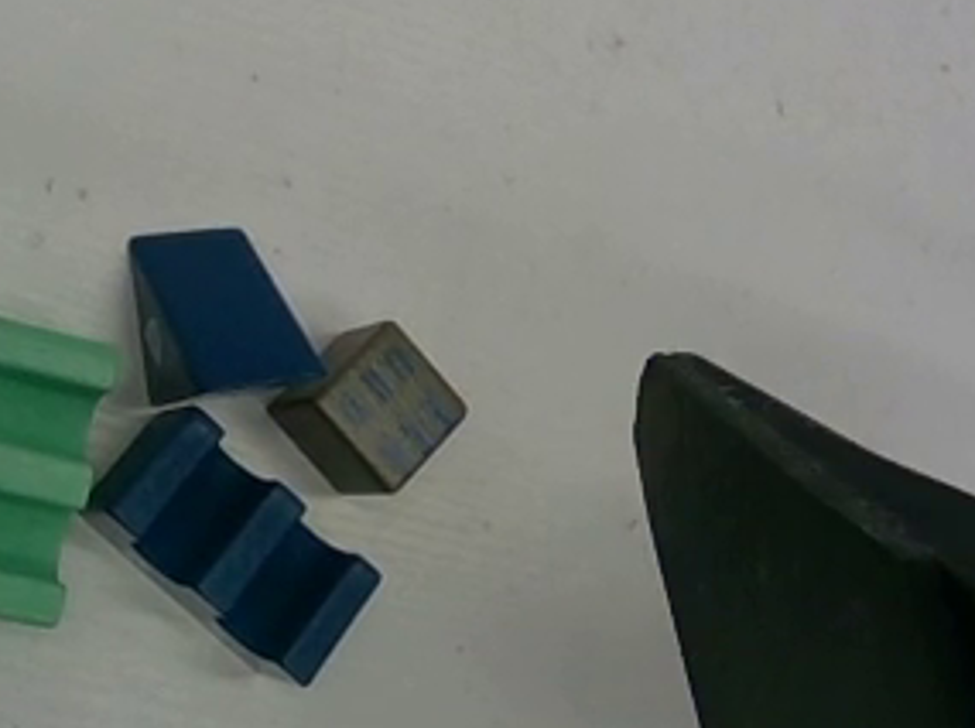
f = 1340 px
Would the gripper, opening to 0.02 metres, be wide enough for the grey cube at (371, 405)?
No
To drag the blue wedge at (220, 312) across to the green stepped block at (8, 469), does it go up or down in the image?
Down
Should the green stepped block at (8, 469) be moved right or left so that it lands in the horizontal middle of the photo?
Right
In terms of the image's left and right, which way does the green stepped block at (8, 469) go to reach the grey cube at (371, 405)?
Right
